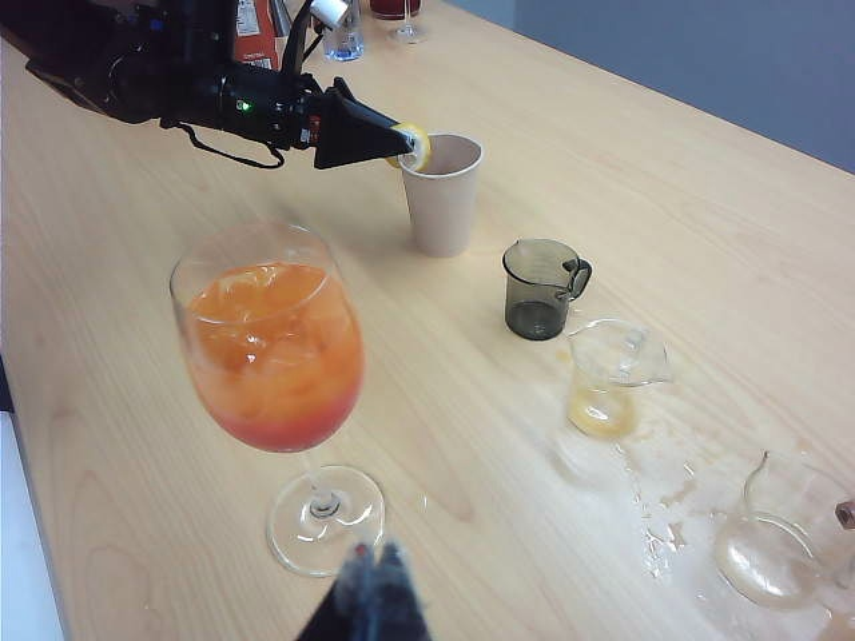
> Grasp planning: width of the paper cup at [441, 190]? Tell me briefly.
2.4 inches, roughly.
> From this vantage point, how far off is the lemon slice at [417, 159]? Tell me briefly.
About 21.4 inches.
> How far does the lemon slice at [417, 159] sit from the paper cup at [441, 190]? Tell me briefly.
Around 2.1 inches, point to point.
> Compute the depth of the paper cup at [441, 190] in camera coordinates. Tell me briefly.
Somewhere near 20.0 inches.
